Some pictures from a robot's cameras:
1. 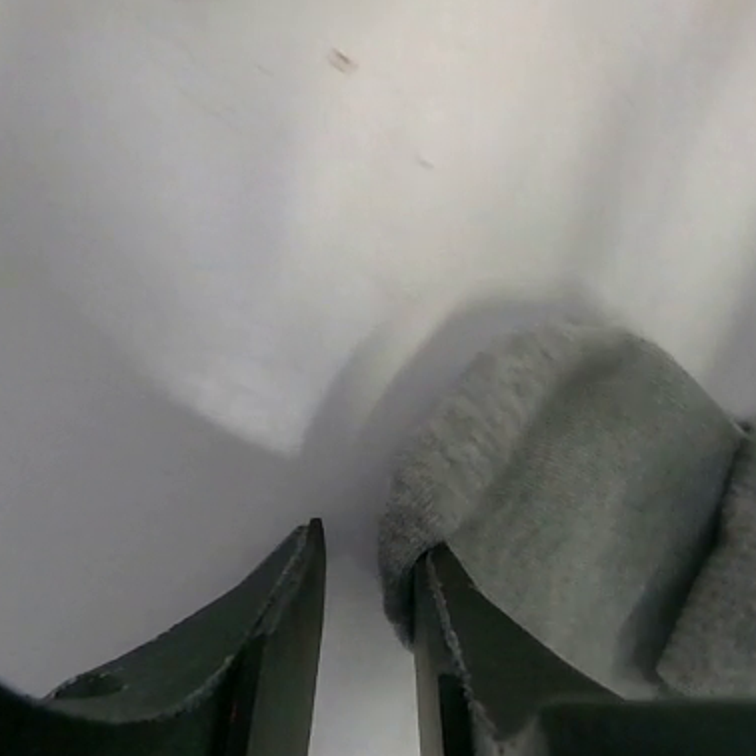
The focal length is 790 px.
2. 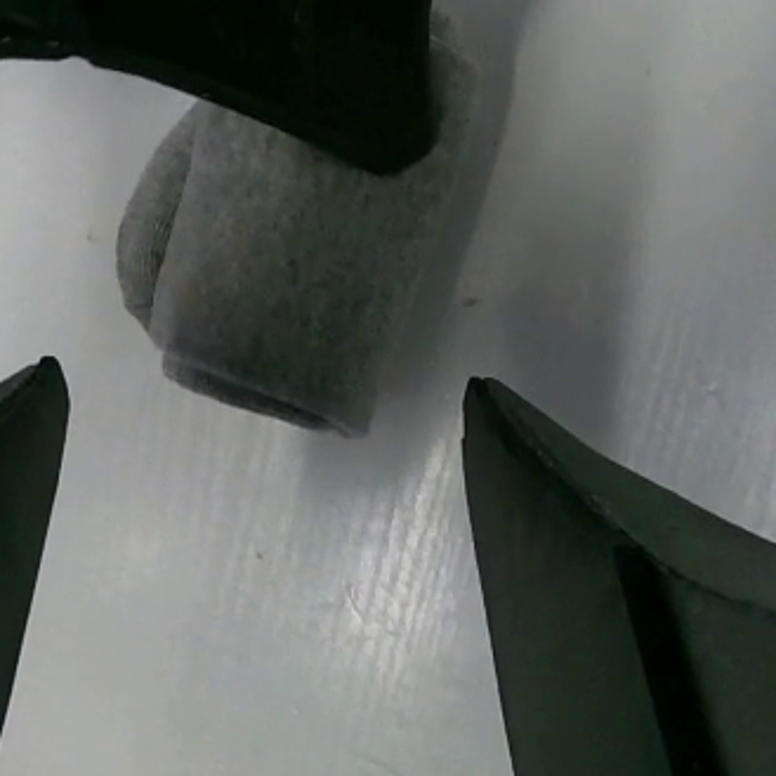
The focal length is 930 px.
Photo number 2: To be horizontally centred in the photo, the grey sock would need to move right.
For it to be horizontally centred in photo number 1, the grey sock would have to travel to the left.
